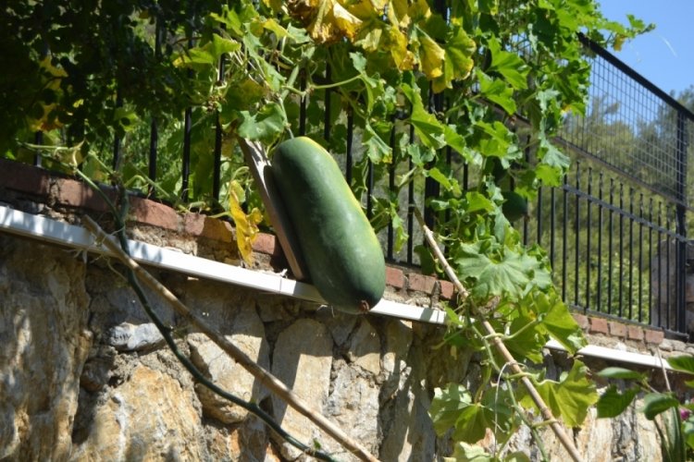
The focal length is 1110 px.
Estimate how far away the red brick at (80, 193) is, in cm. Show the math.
Edge pixels: (52, 191), (106, 201)
True size ~ 14.3 cm
Apparent size = sqrt((106 - 52)**2 + (201 - 191)**2) = 55 px
Distance from the camera = focal length * true size / apparent size = 1110 * 14.3 / 55 = 288.6 cm
